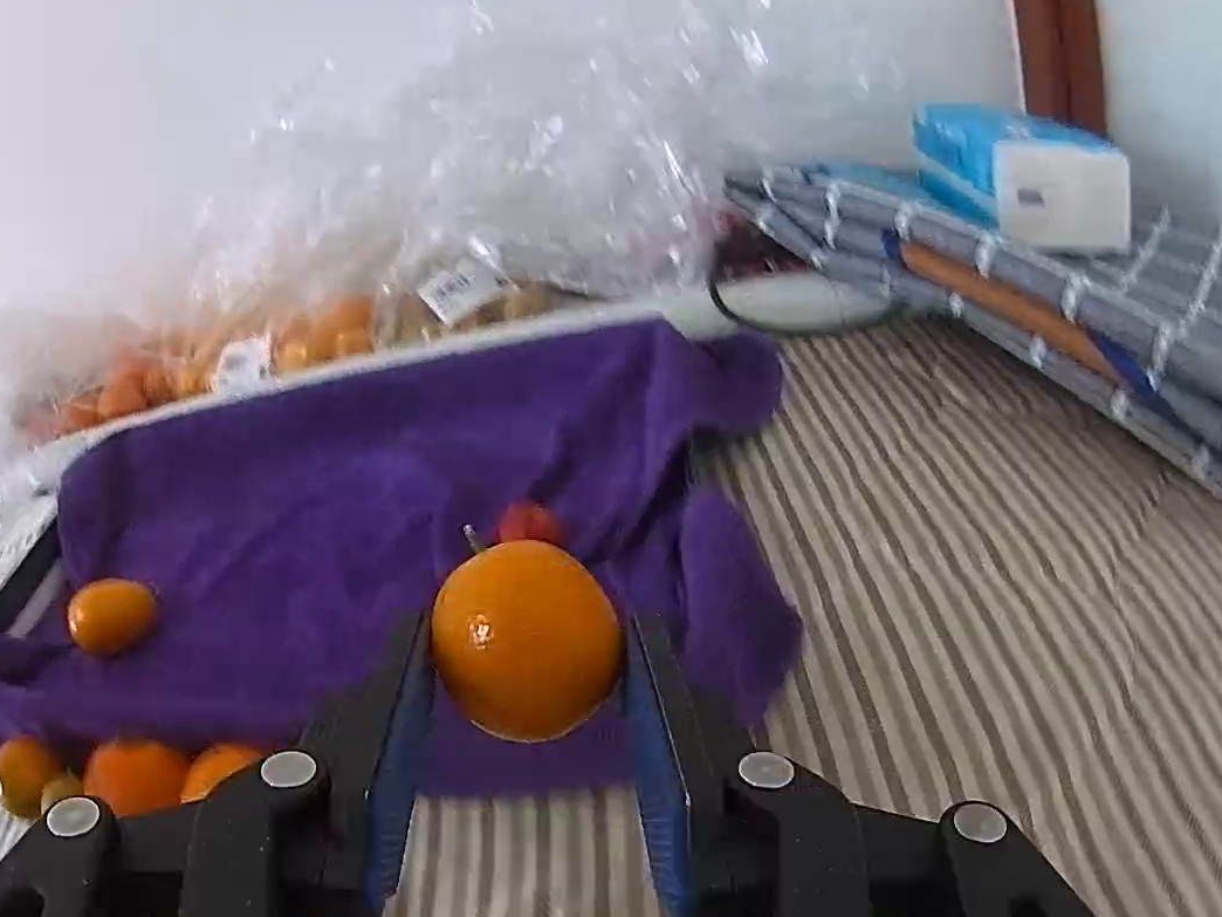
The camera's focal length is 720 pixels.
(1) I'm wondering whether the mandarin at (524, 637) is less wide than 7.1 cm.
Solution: yes
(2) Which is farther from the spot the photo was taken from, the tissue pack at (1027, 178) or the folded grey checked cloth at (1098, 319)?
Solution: tissue pack
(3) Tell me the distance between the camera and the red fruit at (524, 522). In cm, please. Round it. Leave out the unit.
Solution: 25
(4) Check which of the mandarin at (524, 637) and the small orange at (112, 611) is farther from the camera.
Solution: small orange
